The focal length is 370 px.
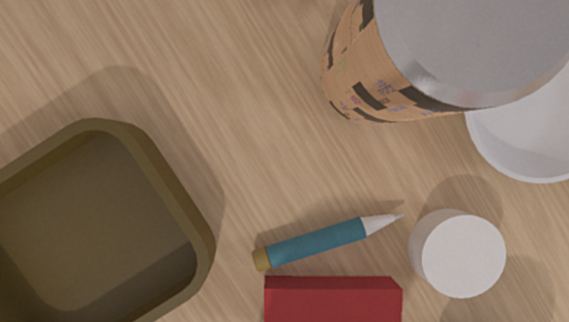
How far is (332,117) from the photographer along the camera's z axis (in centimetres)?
23.3

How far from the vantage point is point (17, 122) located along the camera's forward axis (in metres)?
0.224

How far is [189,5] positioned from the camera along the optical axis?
0.226 meters

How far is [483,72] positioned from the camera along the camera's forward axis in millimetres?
112

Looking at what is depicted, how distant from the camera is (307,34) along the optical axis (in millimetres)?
230

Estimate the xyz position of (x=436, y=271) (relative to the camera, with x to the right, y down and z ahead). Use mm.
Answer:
(89, 65, 218)

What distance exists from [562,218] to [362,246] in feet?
0.427

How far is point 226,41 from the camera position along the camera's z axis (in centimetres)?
22.8

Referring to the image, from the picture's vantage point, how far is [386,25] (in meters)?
0.113

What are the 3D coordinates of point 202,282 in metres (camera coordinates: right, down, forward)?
(-0.046, 0.068, 0.204)

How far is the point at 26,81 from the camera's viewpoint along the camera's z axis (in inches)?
8.80
